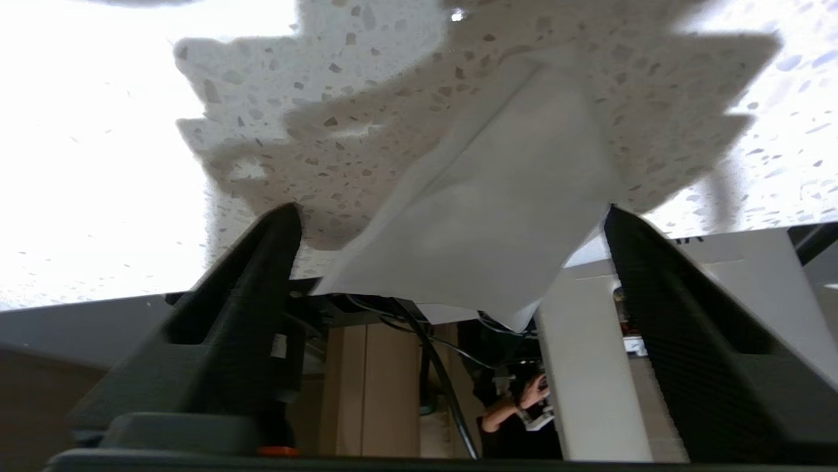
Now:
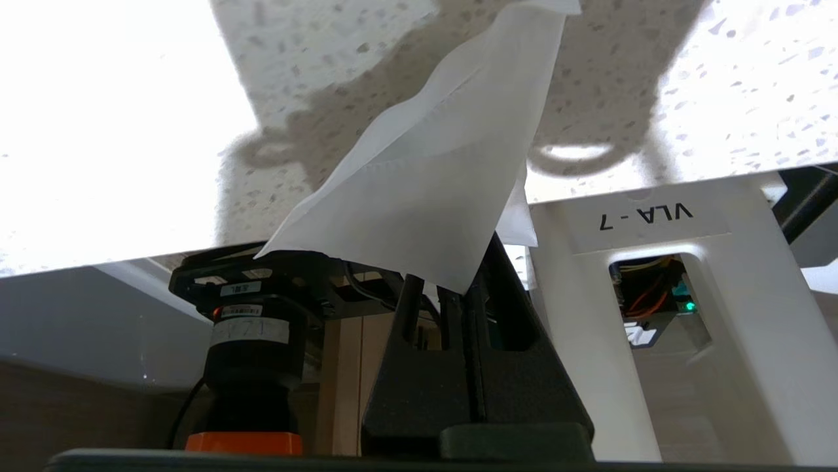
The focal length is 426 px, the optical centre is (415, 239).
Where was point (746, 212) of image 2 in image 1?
[760, 235]
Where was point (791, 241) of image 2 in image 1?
[804, 264]
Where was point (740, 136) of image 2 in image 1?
[758, 197]
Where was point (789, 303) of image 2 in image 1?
[803, 336]
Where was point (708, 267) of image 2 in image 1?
hidden
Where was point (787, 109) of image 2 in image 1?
[813, 173]
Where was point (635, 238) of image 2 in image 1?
hidden
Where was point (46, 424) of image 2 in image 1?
[60, 410]
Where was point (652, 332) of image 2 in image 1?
hidden
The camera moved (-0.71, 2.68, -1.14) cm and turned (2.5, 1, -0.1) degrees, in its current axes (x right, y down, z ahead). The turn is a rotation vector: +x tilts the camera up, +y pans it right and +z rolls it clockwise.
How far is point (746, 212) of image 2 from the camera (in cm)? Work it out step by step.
In image 1: (760, 235)
Lens distortion: small
Corrected for the turn = (760, 235) rotated by (-2.5, -1, 0.1) degrees = (748, 254)
Parallax in y = 254 − 212 = 42 px
Pixels from centre = 254 − 239 = 15 px
Depth = (focal length × move down − pixels from centre × move ahead) ÷ parallax = (426 × 2.68 − 15 × (-1.14)) ÷ 42 = (1141.68 − (-17.1)) ÷ 42 = 1158.78 ÷ 42 = 27.6 cm
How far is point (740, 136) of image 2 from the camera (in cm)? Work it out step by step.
In image 1: (758, 197)
Lens distortion: small
Corrected for the turn = (758, 197) rotated by (-2.5, -1, 0.1) degrees = (745, 217)
Parallax in y = 217 − 136 = 81 px
Pixels from centre = 217 − 239 = -22 px
Depth = (focal length × move down − pixels from centre × move ahead) ÷ parallax = (426 × 2.68 − (-22) × (-1.14)) ÷ 81 = (1141.68 − 25.08) ÷ 81 = 1116.6 ÷ 81 = 13.8 cm
